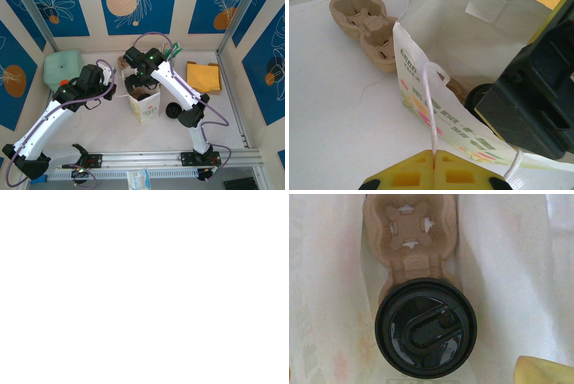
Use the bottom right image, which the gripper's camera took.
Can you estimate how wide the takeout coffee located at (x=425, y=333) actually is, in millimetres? 85 millimetres
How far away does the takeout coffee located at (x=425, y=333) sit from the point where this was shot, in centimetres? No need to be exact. 19 centimetres
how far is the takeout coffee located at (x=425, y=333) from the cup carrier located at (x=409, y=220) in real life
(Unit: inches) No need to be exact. 7 inches
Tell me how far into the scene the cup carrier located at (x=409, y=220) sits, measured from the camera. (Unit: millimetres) 306 millimetres
